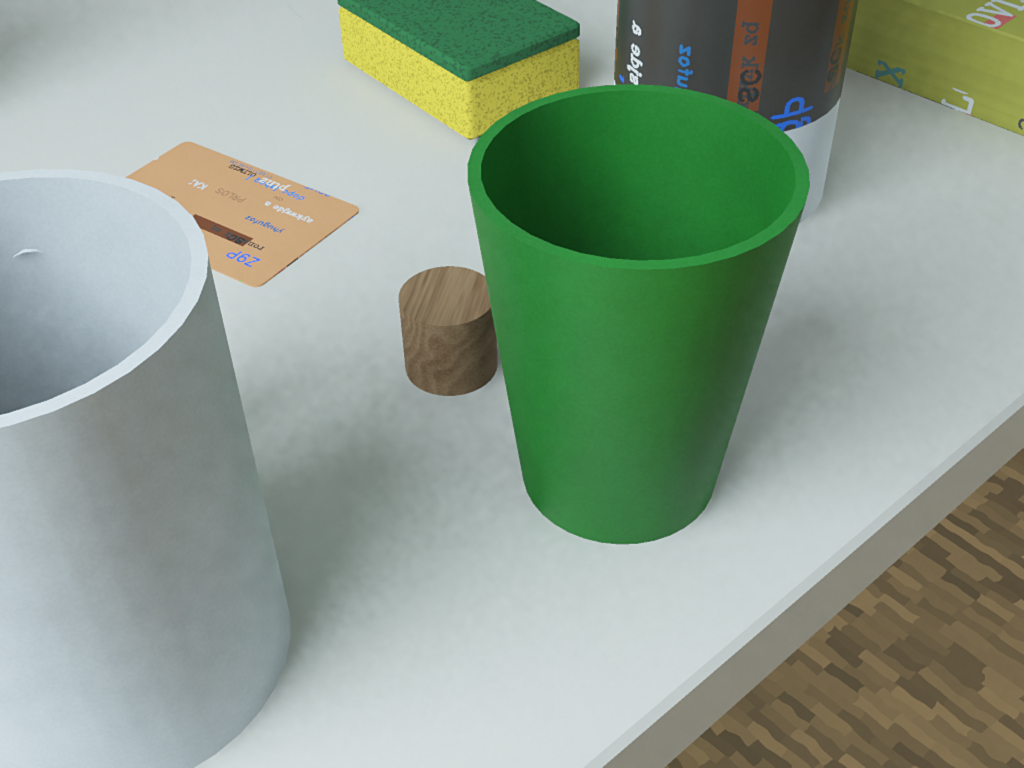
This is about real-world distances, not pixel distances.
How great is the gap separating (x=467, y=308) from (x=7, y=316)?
125mm

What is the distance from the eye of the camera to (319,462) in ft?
1.096

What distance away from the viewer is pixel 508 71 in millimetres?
450

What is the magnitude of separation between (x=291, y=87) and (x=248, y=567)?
0.288 m

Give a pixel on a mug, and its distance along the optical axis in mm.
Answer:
(124, 488), 210 mm

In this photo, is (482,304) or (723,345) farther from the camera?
(482,304)

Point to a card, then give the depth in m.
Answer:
[245,210], 0.425 m

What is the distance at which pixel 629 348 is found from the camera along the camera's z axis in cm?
25.5

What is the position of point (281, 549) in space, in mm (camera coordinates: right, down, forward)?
(-59, 42, 311)

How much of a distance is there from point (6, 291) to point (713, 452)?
0.165 meters

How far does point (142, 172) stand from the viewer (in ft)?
1.458

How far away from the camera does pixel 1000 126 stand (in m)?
0.458

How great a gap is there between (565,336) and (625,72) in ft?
0.541

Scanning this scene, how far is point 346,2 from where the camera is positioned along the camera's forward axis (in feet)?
1.583

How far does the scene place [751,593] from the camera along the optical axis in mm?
298

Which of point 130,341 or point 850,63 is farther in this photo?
point 850,63

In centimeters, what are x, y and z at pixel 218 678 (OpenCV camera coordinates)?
(-6.2, 6.2, 25.6)

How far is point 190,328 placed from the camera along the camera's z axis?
0.693ft
